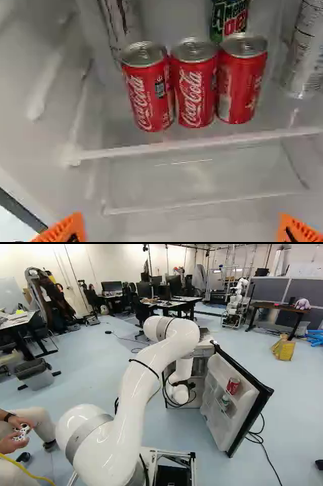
Prompt: What's the distance between the slim silver can seen at (115,4) and the green-and-red can seen at (231,4) (cm)? Answer in JSON.
Response: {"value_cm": 18.0}

Prompt: nearer the camera? point (4,38) or the green-and-red can seen at (231,4)
Answer in JSON.
Response: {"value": "point (4,38)"}

Prompt: Check if point (299,160) is closer to camera than the slim silver can seen at (115,4). Answer in JSON.
Response: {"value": false}

Prompt: How much distance lies between point (171,16) and point (308,219), point to point (cm)? Answer in JSON.
Response: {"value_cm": 47.3}

Prompt: Straight-line distance, point (109,49) to point (171,17) (cm)? Answer in JSON.
Response: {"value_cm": 13.3}

Prompt: From this vantage point, how far off is point (109,49) (cm)? Answer in JSON.
Response: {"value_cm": 51.3}

